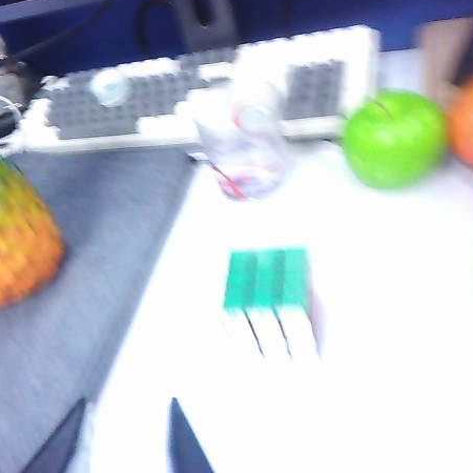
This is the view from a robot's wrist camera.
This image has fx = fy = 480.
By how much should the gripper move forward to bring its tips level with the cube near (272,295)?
17.6 centimeters.

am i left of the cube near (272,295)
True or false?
True.

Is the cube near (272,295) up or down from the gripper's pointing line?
Down.

